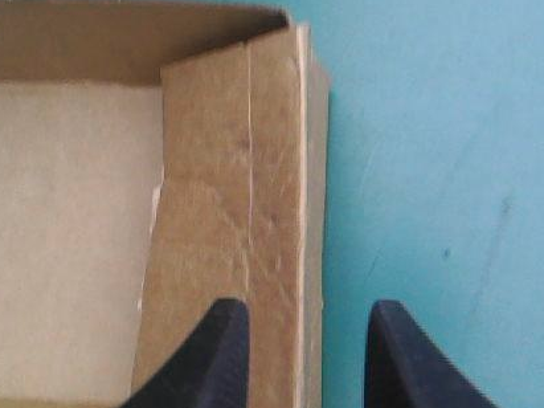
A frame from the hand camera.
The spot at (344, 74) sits 35 centimetres from the camera.
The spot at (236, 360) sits 10 centimetres from the camera.
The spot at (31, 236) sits 36 centimetres from the camera.
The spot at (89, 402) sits 34 centimetres from the camera.
